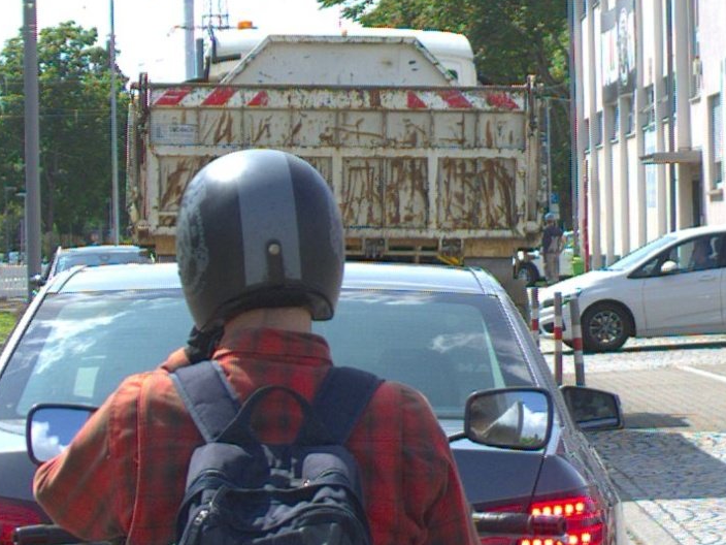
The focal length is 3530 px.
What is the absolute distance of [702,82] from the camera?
6371 cm

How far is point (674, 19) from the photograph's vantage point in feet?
223

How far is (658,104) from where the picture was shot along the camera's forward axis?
7236cm

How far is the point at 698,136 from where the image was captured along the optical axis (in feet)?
208

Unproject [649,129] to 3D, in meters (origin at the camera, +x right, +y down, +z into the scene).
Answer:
(6.21, -3.07, 76.58)

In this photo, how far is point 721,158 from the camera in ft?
195

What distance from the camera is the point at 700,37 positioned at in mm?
59505

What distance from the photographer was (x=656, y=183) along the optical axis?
2845 inches

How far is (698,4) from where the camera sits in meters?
63.2

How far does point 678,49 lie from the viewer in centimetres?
6766
